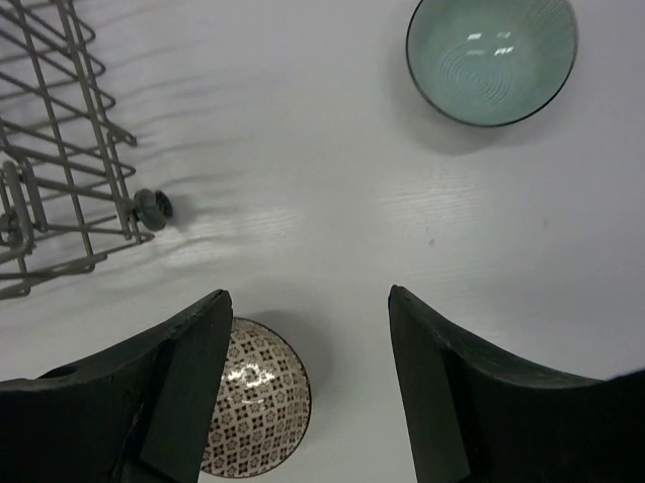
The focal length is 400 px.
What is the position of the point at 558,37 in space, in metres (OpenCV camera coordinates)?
(0.161, -0.139, 0.270)

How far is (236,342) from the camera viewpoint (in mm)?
289

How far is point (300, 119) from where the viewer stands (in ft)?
1.119

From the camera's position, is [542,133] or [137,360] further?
[542,133]

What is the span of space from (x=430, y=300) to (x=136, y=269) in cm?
25.8

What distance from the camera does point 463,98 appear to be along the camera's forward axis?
31.1 cm

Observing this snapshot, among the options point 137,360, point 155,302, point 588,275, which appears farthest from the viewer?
point 155,302

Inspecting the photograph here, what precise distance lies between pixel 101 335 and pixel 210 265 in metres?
0.119

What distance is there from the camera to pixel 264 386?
28.8 cm

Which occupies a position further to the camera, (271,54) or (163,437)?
(271,54)

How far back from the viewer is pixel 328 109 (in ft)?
1.111

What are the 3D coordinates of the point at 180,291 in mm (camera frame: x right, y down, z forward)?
(-124, 44, 351)

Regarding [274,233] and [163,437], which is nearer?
[163,437]

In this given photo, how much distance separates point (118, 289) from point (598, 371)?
1.346ft

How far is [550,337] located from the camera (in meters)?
0.319

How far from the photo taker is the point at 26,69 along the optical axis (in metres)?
0.334

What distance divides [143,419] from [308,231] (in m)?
0.269

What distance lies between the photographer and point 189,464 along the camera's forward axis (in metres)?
0.100

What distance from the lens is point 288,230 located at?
1.121 feet

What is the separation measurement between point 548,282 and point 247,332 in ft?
0.790

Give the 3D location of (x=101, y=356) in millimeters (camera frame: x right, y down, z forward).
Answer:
(-47, 25, 85)

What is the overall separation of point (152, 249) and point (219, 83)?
0.516 ft

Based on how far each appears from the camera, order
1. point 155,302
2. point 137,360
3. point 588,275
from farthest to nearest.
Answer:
point 155,302 → point 588,275 → point 137,360
